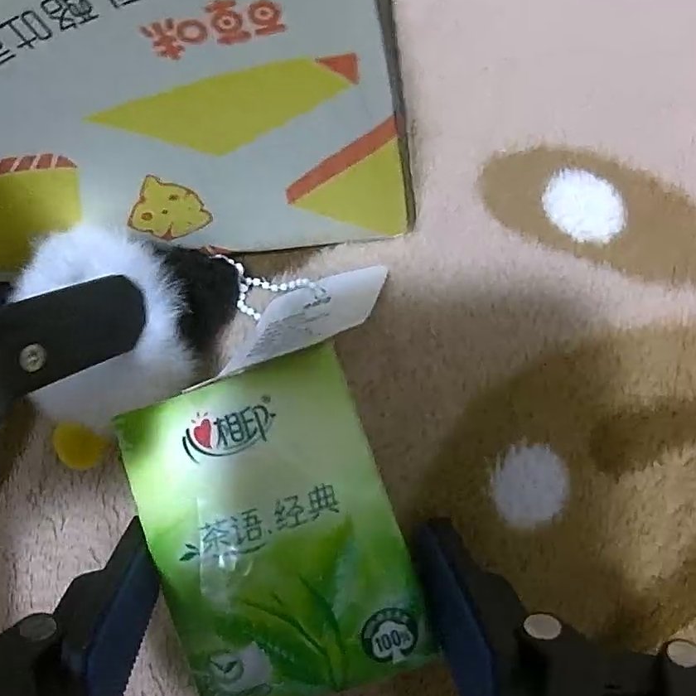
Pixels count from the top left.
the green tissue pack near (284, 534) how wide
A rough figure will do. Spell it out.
fifty millimetres
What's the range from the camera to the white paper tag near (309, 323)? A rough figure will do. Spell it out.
one hundred twenty-eight millimetres
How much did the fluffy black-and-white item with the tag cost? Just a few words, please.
Can't tell from the photo
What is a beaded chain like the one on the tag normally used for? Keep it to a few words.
Attaching a tag to something
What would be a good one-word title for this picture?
Gripping
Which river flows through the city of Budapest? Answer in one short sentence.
The Danube flows through Budapest.
